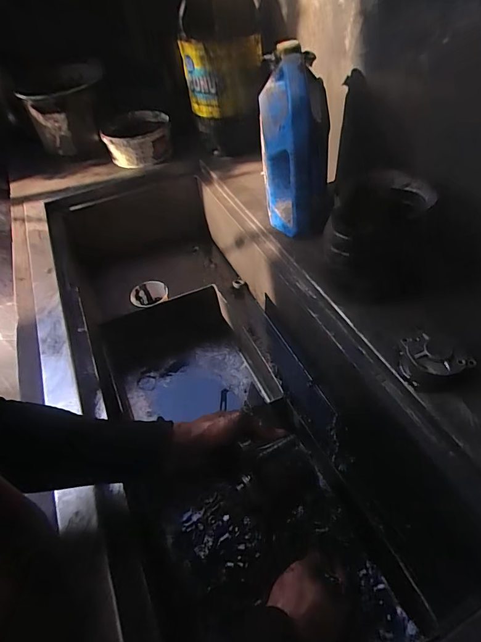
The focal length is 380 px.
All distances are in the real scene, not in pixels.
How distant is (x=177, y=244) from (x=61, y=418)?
2.602 ft

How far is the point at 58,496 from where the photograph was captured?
0.479m

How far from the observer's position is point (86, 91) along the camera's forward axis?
1142mm

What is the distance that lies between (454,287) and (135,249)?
85.4 cm

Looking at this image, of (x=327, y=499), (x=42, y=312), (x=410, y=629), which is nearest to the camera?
(x=410, y=629)

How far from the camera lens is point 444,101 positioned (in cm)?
64.1

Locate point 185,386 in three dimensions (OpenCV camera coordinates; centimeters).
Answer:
(-11.9, 14.2, 83.2)

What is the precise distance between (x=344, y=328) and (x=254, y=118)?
61.8 cm

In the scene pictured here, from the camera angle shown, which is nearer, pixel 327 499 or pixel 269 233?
pixel 327 499

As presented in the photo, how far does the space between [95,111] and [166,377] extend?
847mm

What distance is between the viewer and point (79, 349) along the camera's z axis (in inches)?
26.47

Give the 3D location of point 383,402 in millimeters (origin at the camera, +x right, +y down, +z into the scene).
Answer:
(222, 126, 593)

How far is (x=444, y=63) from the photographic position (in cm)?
56.8

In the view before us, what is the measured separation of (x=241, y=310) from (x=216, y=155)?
0.476 metres

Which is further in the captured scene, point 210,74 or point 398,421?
point 210,74

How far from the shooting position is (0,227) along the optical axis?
133.3cm

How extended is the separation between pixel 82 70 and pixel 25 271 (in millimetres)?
757

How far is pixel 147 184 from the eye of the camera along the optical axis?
3.638ft

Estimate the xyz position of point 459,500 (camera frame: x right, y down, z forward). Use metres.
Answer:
(0.295, 0.242, 0.513)

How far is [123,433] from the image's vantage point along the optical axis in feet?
1.461

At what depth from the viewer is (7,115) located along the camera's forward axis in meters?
1.321

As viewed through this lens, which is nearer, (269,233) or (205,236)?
(269,233)

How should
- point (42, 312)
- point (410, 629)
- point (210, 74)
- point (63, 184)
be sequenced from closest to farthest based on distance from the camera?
1. point (410, 629)
2. point (42, 312)
3. point (210, 74)
4. point (63, 184)
